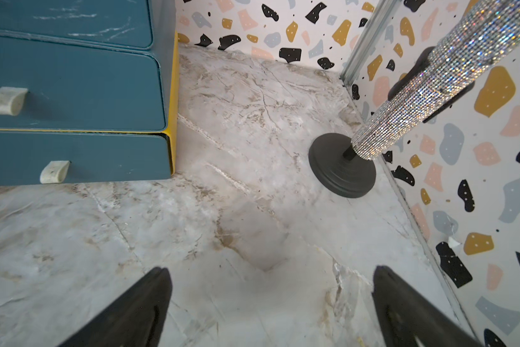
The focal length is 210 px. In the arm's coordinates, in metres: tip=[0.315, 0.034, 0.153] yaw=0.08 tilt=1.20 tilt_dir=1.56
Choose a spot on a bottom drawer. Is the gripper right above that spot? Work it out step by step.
Bottom drawer: at (89, 149)
Spot straight below the gripper: (238, 318)
Gap right in the image ≈ -0.155 m
Gap up in the image ≈ 0.106 m
Image right, in the arm's axes = (cos(yaw), sin(yaw)) = (cos(0.08), sin(0.08)) = (0.997, 0.080)
Image up, in the arm's axes = (-sin(yaw), cos(yaw)) = (-0.080, 0.997)
Move = gap right · image right + gap up · image up = -0.155 · (0.997, 0.080) + 0.106 · (-0.080, 0.997) = (-0.163, 0.093) m
New position = tip + move = (0.315, 0.034) + (-0.163, 0.093) = (0.152, 0.127) m
Distance to move = √((-0.163)² + 0.093²) = 0.188 m
Lined up (within 0.02 m)? 0.188 ≥ 0.02, so no
